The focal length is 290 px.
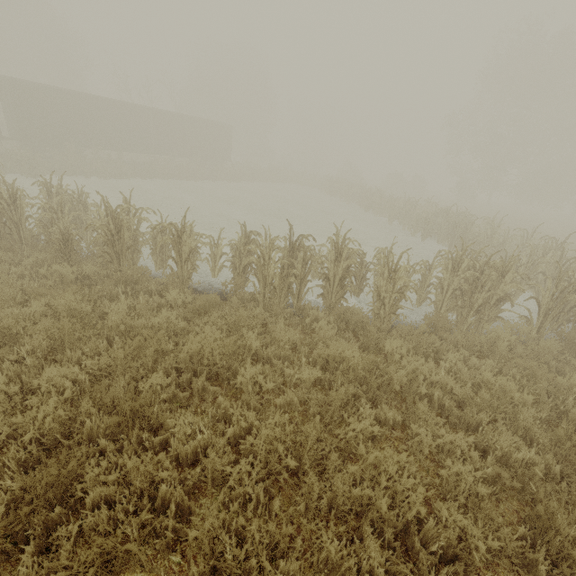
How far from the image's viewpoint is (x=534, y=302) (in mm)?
9477

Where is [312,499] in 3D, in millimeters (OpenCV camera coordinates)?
(238, 2034, 2764)

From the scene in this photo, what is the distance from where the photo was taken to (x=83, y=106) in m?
21.7

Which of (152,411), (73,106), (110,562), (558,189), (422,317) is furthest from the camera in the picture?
(558,189)

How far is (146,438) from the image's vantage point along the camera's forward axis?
10.6 ft

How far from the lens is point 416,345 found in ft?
18.2

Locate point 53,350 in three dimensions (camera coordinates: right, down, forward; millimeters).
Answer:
(-3558, 949, 4371)

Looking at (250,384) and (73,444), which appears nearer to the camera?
(73,444)

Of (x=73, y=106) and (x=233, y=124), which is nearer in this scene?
(x=73, y=106)

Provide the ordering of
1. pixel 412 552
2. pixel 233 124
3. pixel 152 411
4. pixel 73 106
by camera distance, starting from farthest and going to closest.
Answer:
pixel 233 124
pixel 73 106
pixel 152 411
pixel 412 552

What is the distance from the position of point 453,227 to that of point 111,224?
13955 millimetres

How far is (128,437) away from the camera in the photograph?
10.4 ft

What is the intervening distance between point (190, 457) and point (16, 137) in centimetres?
2784

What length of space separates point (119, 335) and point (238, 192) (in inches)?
943

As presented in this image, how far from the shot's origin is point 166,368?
4.16 meters

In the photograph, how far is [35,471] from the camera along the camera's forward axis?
2828mm

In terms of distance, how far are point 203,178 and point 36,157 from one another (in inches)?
507

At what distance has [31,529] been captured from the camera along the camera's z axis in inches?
99.6

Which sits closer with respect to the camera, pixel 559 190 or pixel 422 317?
pixel 422 317

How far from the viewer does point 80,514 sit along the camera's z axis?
105 inches
